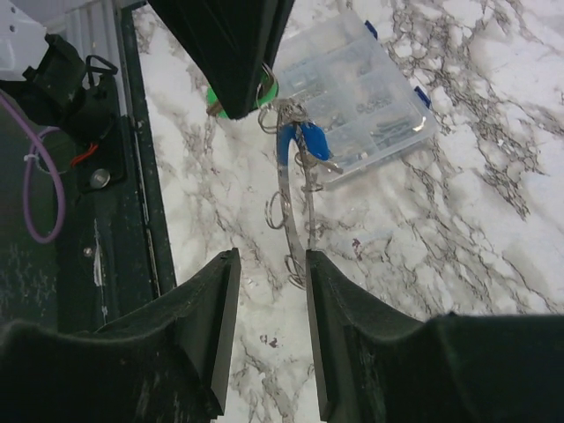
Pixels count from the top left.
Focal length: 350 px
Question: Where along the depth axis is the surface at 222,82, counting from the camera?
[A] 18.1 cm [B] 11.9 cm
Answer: A

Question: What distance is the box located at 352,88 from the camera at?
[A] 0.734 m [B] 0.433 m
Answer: B

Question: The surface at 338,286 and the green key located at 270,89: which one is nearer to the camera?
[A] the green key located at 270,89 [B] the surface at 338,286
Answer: B

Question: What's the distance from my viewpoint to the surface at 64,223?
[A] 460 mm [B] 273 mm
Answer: A

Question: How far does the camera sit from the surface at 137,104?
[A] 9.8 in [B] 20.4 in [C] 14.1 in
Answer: B

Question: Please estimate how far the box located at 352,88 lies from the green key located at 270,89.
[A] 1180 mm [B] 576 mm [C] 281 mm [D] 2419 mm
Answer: C

